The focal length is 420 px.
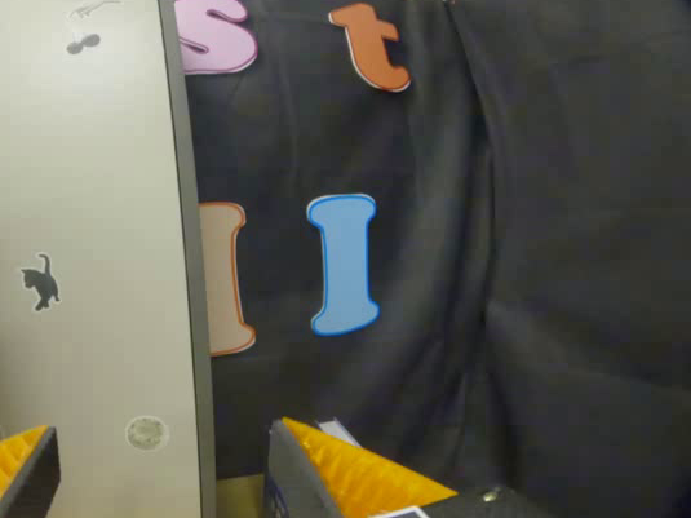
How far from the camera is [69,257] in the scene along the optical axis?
33.0 centimetres

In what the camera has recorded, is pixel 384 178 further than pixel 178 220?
Yes

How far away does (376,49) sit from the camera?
90.3 centimetres

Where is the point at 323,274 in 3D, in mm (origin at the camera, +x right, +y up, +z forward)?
(-45, -36, 869)

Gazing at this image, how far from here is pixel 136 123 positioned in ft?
1.174

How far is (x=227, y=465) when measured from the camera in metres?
0.818

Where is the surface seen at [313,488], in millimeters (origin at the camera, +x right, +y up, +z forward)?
(-2, -74, 106)

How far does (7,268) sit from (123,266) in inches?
4.78

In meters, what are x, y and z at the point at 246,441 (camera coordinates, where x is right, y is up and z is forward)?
(-0.185, -0.459, 0.833)

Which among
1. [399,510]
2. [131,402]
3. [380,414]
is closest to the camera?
[399,510]

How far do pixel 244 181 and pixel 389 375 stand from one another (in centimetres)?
59.3

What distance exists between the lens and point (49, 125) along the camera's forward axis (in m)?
0.318

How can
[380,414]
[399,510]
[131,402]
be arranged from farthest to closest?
1. [380,414]
2. [131,402]
3. [399,510]

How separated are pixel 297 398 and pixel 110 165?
0.710m

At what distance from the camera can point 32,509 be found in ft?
0.261

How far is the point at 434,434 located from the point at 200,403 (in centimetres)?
85.9

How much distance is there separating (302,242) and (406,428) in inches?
24.00

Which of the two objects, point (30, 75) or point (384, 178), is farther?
point (384, 178)

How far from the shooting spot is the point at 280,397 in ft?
2.822

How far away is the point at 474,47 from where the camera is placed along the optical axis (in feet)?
3.152

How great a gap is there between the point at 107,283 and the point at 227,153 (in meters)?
0.498

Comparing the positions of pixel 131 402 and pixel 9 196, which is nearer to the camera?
pixel 9 196

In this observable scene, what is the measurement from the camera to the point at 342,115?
34.04 inches
